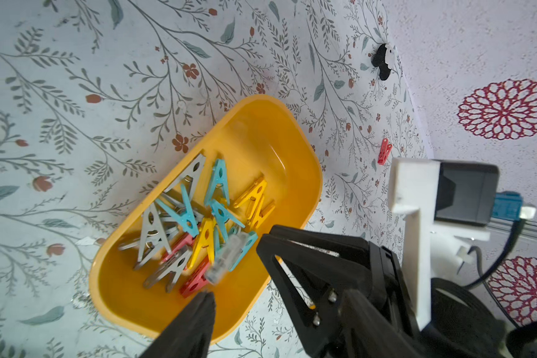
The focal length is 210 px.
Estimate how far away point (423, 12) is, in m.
0.418
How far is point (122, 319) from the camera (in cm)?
16.6
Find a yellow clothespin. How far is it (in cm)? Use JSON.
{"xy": [253, 194], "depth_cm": 28.3}
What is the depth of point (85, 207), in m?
0.193
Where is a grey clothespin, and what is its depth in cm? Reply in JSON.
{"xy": [174, 265], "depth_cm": 22.9}
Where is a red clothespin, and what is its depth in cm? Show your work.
Position in the image: (385, 146)
Endpoints: (382, 164), (388, 140)
Apparent span = sqrt((388 - 382)^2 + (164 - 140)^2) = 25 px
Real span: about 5.6 cm
Distance = focal length * real span / apparent span = 210 * 5.6 / 25 = 47.0 cm
